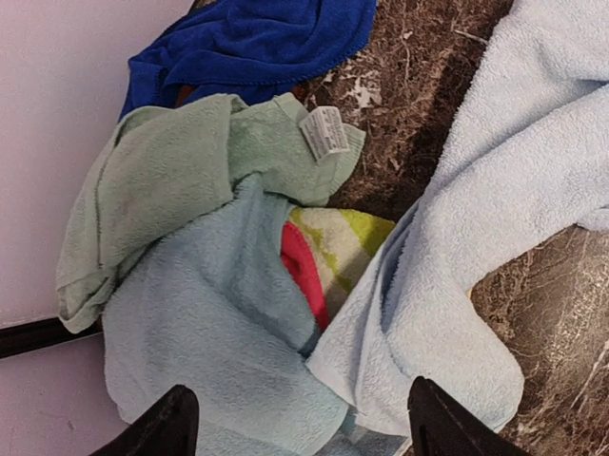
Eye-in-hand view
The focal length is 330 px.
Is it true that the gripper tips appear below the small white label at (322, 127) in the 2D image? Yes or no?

yes

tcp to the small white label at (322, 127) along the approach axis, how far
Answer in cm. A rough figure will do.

roughly 13 centimeters

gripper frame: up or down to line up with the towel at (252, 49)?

up

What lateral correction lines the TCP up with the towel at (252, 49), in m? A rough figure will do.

0.04 meters to the left

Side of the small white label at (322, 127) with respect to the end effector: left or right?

right

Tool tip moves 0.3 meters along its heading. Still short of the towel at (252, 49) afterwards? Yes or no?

no

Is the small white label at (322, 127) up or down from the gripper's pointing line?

up

